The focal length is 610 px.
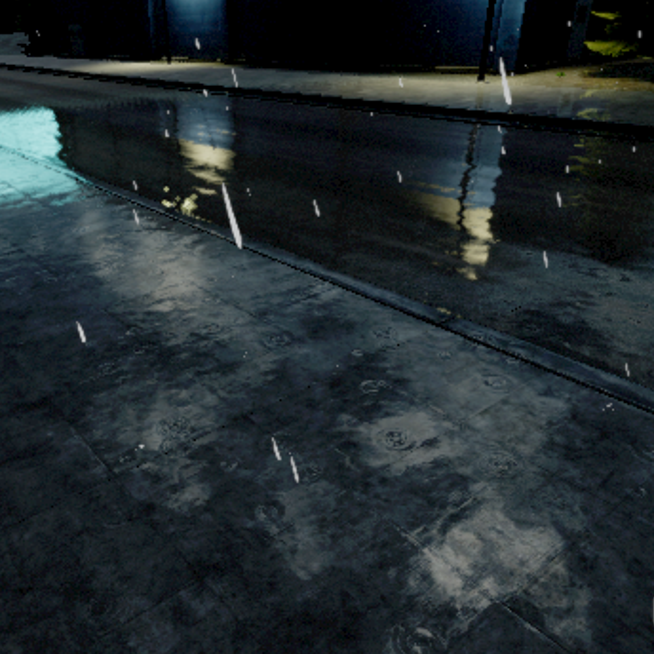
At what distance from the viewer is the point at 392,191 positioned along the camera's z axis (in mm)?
12451

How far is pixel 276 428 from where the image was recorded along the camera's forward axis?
4.98 metres

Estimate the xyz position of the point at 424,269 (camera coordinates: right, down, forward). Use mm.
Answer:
(1270, -778, 8851)

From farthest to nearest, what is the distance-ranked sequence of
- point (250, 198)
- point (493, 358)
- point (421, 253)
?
point (250, 198)
point (421, 253)
point (493, 358)

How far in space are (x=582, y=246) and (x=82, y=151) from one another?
43.7 feet

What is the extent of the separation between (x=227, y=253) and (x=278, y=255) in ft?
2.48

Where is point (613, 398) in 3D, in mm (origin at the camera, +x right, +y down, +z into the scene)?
(2317, 616, 5585)

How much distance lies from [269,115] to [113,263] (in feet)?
47.9

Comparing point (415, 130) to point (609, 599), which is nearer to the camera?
point (609, 599)

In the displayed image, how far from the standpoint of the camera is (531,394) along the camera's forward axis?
5589mm

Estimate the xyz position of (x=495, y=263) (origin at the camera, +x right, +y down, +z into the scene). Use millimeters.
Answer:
(2225, -852, 9046)

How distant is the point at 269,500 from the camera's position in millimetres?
4226

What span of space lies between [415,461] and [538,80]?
24.4m

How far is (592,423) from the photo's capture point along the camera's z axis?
17.2ft

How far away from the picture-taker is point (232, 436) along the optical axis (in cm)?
486

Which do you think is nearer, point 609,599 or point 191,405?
point 609,599

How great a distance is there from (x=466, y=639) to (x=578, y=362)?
3.35 metres

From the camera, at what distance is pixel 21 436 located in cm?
471

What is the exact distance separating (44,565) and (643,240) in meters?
9.28

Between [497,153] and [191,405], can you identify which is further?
[497,153]

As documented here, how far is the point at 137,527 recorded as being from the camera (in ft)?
12.8

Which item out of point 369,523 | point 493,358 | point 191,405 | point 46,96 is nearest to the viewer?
point 369,523

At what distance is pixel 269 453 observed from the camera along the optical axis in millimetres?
4693
